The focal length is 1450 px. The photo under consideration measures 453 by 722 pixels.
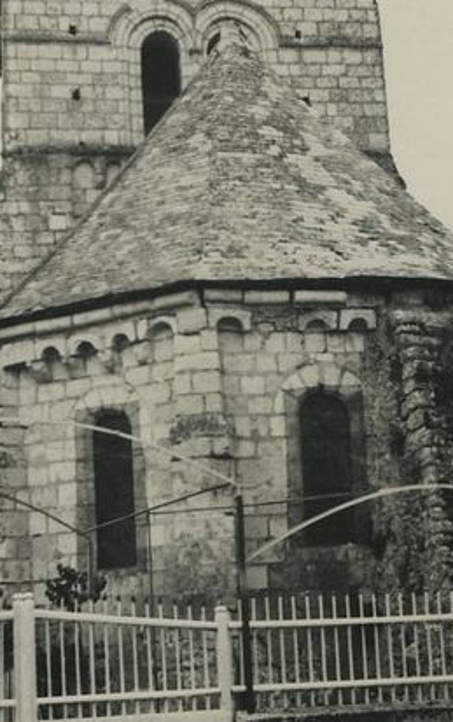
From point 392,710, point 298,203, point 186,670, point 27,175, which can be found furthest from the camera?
point 27,175

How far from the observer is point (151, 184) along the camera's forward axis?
21.2 m

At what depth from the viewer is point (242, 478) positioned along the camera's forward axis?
18095 millimetres

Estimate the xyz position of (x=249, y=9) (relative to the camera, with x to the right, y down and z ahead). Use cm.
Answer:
(47, -720, 2947)

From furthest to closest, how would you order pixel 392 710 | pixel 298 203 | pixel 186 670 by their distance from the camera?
pixel 298 203
pixel 186 670
pixel 392 710

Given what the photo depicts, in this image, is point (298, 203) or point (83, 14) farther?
point (83, 14)

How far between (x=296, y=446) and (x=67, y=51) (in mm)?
12884

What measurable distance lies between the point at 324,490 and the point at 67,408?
11.8ft

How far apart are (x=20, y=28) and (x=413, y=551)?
15216 mm

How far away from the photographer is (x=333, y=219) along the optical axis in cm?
2012

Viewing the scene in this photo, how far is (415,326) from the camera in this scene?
61.3 ft

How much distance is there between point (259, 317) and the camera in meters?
18.6

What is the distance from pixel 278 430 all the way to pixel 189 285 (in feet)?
7.10

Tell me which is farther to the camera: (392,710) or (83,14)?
(83,14)

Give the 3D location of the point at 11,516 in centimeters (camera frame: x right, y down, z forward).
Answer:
(-284, 205, 1912)

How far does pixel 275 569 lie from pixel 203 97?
8.20 m

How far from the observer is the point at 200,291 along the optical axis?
60.0ft

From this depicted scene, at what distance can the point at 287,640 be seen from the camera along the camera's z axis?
17.0 m

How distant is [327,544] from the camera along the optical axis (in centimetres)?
1824

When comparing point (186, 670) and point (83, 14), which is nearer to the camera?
point (186, 670)

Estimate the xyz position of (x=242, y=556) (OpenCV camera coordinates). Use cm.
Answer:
(13, 166, 1231)

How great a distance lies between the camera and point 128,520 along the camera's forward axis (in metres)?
18.7

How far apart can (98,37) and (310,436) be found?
42.1ft
